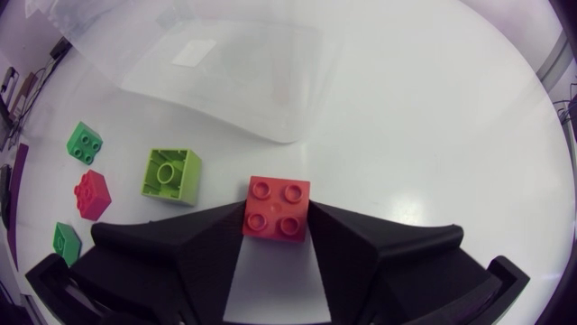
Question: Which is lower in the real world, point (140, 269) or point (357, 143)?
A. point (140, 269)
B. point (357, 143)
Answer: B

